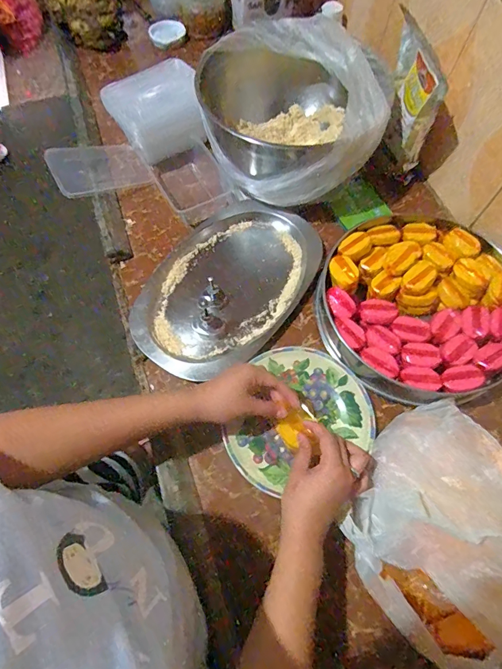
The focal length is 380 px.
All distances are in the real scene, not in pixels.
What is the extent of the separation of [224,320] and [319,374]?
0.549ft

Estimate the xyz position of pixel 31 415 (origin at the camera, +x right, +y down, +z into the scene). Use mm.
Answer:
(-216, 79, 375)

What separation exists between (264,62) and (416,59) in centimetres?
24.3

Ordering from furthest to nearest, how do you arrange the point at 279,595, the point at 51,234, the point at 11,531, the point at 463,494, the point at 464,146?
the point at 464,146, the point at 51,234, the point at 463,494, the point at 279,595, the point at 11,531

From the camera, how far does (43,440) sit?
37.8cm

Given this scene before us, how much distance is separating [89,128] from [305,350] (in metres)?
0.621

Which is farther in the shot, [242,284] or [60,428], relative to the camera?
[242,284]

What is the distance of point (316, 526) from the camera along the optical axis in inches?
16.02

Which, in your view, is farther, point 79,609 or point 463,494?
point 463,494

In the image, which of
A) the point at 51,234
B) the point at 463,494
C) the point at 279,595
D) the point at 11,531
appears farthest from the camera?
the point at 51,234

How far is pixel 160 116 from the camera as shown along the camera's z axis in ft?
2.162

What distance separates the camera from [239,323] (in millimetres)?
598

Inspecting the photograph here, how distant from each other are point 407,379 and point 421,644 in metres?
0.298

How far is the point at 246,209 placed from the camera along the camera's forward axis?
0.672 m

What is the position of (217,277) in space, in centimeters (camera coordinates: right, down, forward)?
(-5.6, -9.4, 63.0)

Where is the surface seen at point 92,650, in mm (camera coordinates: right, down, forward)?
(-82, 163, 197)

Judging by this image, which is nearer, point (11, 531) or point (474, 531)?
point (11, 531)

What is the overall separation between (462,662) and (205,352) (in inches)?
18.49

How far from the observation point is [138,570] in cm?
30.1

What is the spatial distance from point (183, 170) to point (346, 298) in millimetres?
412

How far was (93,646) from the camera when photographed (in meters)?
0.199

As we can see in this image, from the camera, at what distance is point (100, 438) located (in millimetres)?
406

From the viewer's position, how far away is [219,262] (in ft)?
2.117
